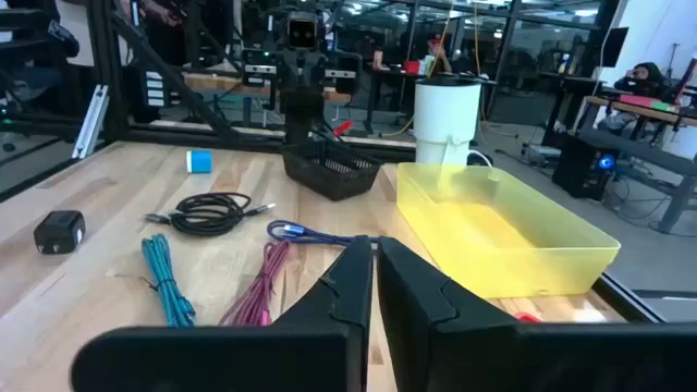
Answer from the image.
<question>Which side edge of the image, right or left, would the yellow bin at (490,252) reach first if pushed sideways along the shortest route out?</question>
<answer>Right.</answer>
<question>After a vertical flip of this frame, where would the yellow bin at (490,252) appear: right or left?</question>
<answer>Right.</answer>
